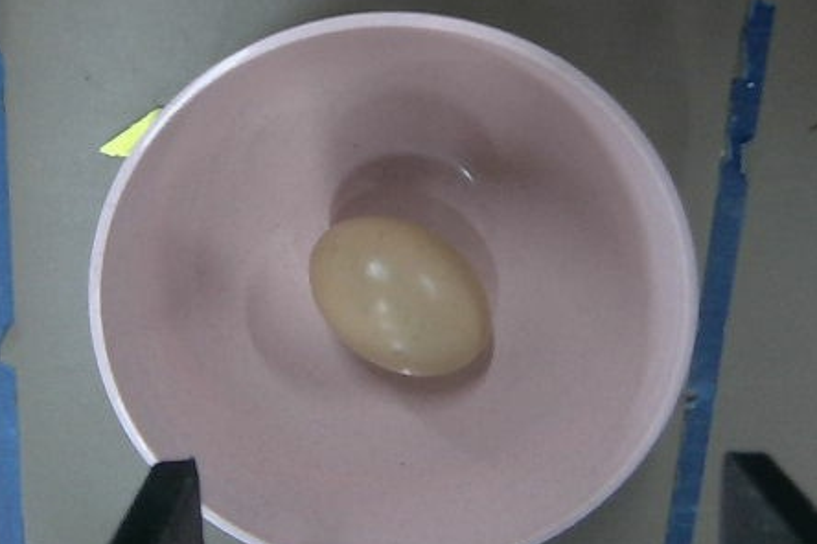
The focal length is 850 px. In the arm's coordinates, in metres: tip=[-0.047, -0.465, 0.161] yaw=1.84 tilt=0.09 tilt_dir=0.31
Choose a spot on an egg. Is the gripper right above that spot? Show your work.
Egg: pixel (396, 291)
Spot straight below the gripper: (432, 316)
Offset right in the picture ≈ -0.009 m
Offset up in the picture ≈ 0.008 m
Picture right, in the arm's axes = (cos(yaw), sin(yaw)) = (cos(1.84), sin(1.84)) = (-0.266, 0.964)
Picture up, in the arm's axes = (-sin(yaw), cos(yaw)) = (-0.964, -0.266)
Move = offset right × picture right + offset up × picture up = -0.009 × (-0.266, 0.964) + 0.008 × (-0.964, -0.266) = (-0.005, -0.011) m
Goal = tip + move = (-0.047, -0.465) + (-0.005, -0.011) = (-0.052, -0.476) m
Length of the move = √((-0.005)² + (-0.011)²) = 0.012 m
Lined up (within 0.02 m)? 0.012 < 0.02, so yes
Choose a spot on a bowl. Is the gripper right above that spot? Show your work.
Bowl: pixel (343, 465)
Spot straight below the gripper: (432, 316)
Offset right in the picture ≈ -0.026 m
Offset up in the picture ≈ -0.047 m
Picture right, in the arm's axes = (cos(yaw), sin(yaw)) = (cos(1.84), sin(1.84)) = (-0.266, 0.964)
Picture up, in the arm's axes = (-sin(yaw), cos(yaw)) = (-0.964, -0.266)
Move = offset right × picture right + offset up × picture up = -0.026 × (-0.266, 0.964) + (-0.047) × (-0.964, -0.266) = (0.052, -0.013) m
Goal = tip + move = (-0.047, -0.465) + (0.052, -0.013) = (0.005, -0.478) m
Length of the move = √(0.052² + (-0.013)²) = 0.054 m
Lined up (within 0.02 m)? 0.054 ≥ 0.02, so no
